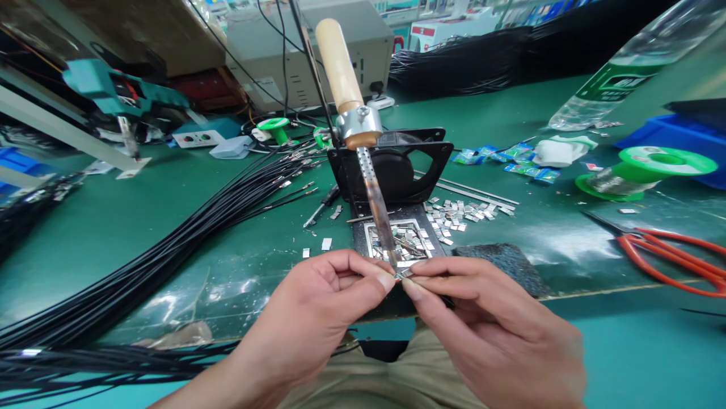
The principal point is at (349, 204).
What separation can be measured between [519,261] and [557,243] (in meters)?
0.071

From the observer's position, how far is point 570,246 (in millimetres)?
206

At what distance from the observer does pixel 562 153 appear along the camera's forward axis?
279 millimetres

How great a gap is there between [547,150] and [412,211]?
270mm

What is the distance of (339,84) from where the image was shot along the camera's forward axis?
0.433ft

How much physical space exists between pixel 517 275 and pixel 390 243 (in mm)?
153

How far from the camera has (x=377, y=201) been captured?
5.57 inches

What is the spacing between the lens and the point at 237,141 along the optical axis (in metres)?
0.431

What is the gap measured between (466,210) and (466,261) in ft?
0.463

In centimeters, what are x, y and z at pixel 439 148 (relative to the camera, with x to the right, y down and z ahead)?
(8.5, -7.0, 16.8)

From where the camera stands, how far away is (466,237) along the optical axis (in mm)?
226

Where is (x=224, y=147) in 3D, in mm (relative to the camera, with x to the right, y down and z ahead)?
(-299, -185, 430)

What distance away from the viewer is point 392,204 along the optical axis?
0.263 m

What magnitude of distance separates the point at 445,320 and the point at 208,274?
0.281 metres

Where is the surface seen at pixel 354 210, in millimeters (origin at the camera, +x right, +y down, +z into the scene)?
(9, 11, 266)

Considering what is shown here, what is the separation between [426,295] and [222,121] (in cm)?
66.8

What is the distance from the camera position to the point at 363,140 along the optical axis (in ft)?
0.440

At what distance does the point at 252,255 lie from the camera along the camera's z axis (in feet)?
0.819
